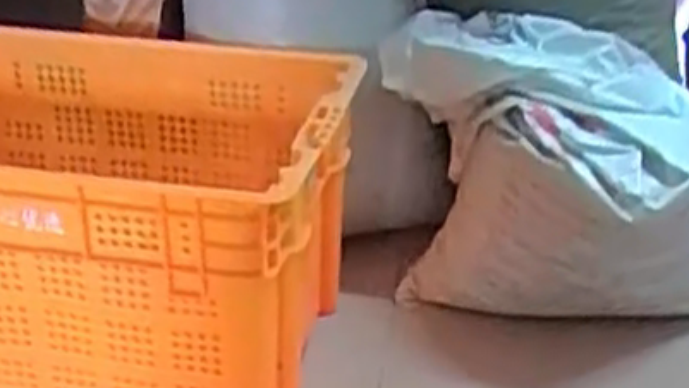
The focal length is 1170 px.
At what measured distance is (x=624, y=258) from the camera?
1.480 m

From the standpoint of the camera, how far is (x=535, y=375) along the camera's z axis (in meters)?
1.622

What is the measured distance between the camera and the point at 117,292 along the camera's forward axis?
127.4 centimetres

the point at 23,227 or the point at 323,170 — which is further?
the point at 323,170

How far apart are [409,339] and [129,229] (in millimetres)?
566

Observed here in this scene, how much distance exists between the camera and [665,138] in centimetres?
146.3

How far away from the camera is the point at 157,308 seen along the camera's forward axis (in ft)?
4.181

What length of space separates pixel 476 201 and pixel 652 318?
0.283 metres

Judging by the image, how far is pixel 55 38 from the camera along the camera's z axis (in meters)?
1.514

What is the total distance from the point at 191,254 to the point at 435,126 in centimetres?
59.5

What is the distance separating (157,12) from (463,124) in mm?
463

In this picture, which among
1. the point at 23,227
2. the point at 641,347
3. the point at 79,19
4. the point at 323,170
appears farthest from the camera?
the point at 79,19

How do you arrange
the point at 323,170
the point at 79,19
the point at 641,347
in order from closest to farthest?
the point at 323,170 → the point at 641,347 → the point at 79,19

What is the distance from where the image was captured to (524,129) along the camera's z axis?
58.52 inches

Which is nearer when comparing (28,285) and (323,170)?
(28,285)

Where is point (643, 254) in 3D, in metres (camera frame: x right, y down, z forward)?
(0.375, 0.077, 1.469)

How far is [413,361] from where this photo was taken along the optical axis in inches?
65.25

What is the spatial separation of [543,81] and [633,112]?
13.4 centimetres

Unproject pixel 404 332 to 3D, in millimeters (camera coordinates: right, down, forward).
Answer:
(85, 195, 1645)

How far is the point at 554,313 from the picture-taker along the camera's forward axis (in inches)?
62.24

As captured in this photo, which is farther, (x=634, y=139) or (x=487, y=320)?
(x=487, y=320)

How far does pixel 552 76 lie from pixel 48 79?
675 mm

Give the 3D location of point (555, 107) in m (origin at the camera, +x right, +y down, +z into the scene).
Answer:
(0.272, -0.112, 1.515)
